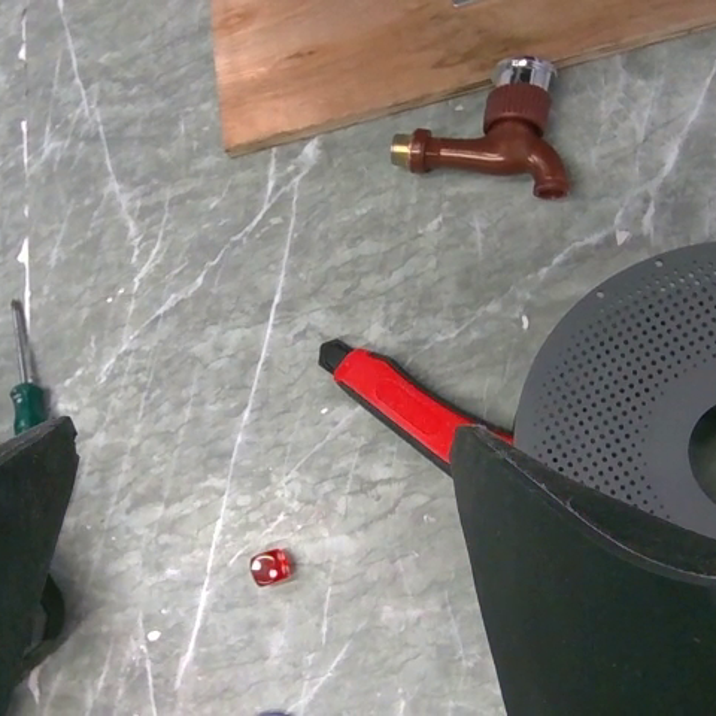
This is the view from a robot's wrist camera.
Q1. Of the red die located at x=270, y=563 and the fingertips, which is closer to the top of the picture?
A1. The fingertips.

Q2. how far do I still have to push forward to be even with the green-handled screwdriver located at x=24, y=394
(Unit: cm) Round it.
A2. Around 18 centimeters.

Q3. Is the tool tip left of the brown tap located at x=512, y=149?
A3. Yes.

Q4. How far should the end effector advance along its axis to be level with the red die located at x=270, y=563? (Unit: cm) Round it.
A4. Around 6 centimeters.

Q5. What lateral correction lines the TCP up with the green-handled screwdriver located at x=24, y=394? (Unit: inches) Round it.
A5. Left: 7 inches.

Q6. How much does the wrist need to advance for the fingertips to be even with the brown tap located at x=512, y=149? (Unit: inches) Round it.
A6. Around 10 inches.

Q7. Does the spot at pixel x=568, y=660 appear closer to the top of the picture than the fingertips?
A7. No.

